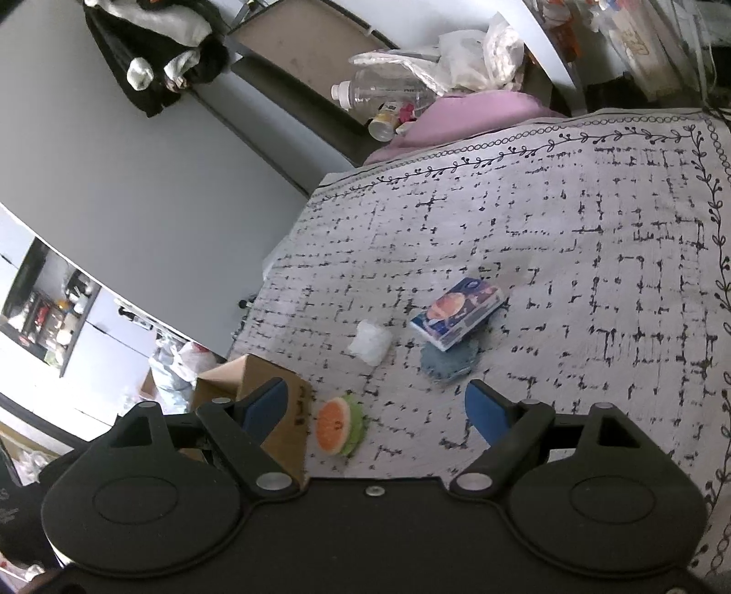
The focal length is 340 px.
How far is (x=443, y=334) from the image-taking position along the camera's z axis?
0.867ft

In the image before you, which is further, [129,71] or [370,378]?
[129,71]

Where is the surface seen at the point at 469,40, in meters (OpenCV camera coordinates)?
(0.191, -0.530, 0.525)

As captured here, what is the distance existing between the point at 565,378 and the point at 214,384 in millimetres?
427

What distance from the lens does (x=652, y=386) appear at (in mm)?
168

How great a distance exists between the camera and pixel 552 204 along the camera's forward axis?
293 millimetres

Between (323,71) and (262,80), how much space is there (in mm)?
147

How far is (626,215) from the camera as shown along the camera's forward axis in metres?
0.237

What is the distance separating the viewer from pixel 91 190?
92.1 cm

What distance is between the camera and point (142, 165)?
1.067m

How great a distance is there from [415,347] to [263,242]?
1363 millimetres

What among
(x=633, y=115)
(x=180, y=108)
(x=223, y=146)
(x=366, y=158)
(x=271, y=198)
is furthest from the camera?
(x=271, y=198)

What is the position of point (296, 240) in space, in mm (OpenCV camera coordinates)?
(-143, -109, 600)

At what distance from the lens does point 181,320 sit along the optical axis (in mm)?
1269

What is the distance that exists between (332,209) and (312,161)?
974mm

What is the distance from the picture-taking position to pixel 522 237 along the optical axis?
0.302 meters

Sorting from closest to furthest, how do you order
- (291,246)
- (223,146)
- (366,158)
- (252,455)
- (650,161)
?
(252,455)
(650,161)
(291,246)
(366,158)
(223,146)

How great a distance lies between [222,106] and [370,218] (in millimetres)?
1244

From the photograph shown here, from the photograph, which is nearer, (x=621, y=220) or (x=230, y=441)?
(x=230, y=441)

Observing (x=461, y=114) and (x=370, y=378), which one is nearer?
(x=370, y=378)

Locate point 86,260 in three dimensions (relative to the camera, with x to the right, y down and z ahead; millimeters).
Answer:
(-1107, -154, 951)

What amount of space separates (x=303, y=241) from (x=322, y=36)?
57.5cm

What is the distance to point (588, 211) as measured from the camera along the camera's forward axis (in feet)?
0.869
